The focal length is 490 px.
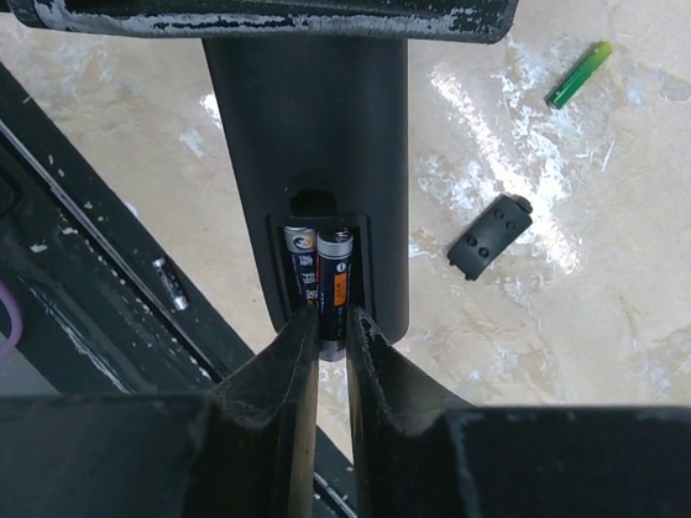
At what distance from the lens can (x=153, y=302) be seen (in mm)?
364

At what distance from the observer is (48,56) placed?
316 millimetres

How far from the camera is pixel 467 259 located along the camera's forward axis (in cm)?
32.7

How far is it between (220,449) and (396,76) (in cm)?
9.1

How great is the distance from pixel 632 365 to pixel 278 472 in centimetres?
35.8

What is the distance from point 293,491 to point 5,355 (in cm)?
40.0

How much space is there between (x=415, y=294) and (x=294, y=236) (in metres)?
0.226

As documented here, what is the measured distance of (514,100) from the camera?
11.90 inches

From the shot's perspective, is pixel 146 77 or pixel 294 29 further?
pixel 146 77

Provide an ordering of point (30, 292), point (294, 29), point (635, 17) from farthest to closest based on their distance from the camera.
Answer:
point (30, 292)
point (635, 17)
point (294, 29)

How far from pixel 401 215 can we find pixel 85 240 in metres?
0.299

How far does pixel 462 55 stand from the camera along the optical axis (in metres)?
0.297

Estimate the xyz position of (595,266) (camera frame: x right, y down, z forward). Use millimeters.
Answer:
(168, 5, 328)

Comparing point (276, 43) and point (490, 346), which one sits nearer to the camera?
point (276, 43)

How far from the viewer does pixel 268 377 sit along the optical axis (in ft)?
0.289

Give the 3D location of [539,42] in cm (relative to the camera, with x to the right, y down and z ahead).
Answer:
(11.7, -13.0, 29.2)

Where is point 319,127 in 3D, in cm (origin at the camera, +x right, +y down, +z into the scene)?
(-0.6, -3.0, 11.0)

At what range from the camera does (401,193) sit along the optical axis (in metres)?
0.131

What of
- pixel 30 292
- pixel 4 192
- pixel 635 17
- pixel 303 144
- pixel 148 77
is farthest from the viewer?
pixel 30 292

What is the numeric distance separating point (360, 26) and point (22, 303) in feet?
1.238

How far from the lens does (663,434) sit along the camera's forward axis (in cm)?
3.2

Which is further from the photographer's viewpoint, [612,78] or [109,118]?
[109,118]

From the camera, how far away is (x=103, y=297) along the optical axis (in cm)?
36.2
